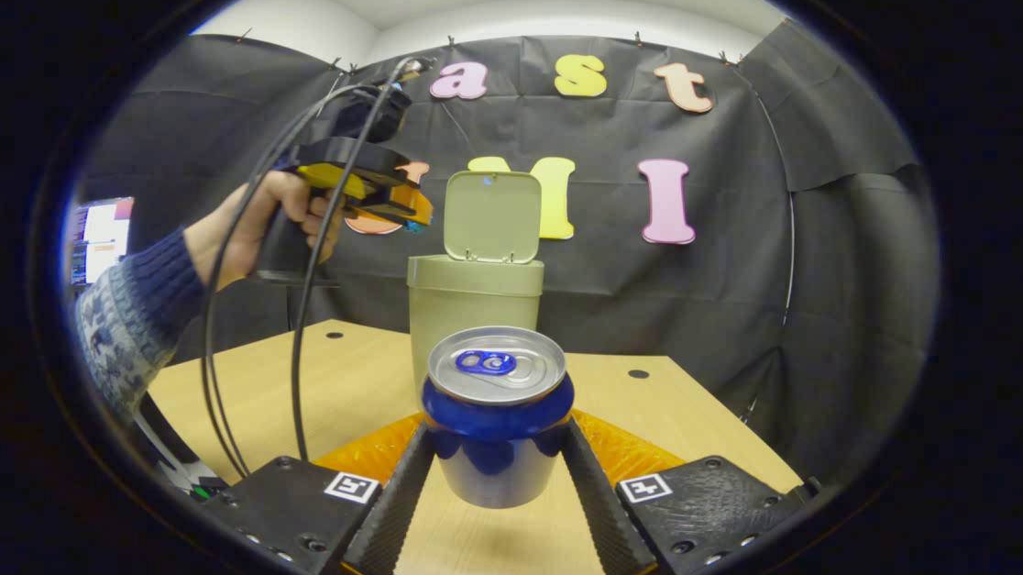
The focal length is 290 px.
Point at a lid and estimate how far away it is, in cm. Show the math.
Location: (492, 198)
Edge pixels: (445, 216), (539, 218)
Span in the image = √((539 − 445)² + (218 − 216)²) = 94 px
True span ≈ 18.8 cm
Distance from the camera = focal length × true span ÷ span in the image = 290 × 18.8 ÷ 94 = 58.0 cm
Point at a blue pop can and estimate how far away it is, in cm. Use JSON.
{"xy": [496, 388], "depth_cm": 10.2}
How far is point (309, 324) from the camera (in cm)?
100.0
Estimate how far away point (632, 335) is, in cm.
82.3
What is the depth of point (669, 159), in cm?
72.6
